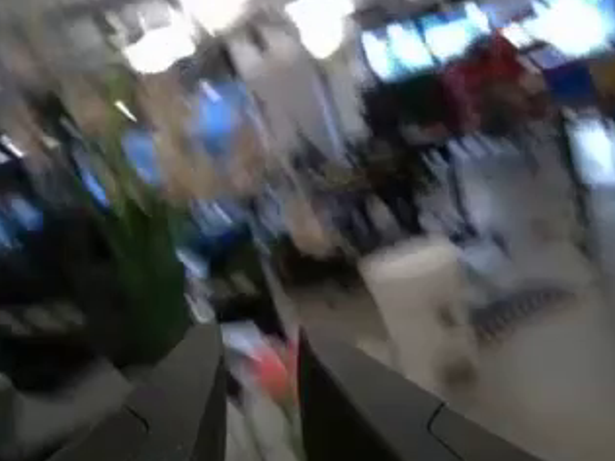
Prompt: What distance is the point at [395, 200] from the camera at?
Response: about 16.9ft

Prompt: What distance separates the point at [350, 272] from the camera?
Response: about 17.2ft

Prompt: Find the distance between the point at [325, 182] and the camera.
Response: about 17.0ft

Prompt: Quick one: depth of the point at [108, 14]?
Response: about 15.4ft

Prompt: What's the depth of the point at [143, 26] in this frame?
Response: about 15.6ft

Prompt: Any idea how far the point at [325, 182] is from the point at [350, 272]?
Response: about 2.5ft

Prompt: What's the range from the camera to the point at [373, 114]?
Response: about 16.6ft

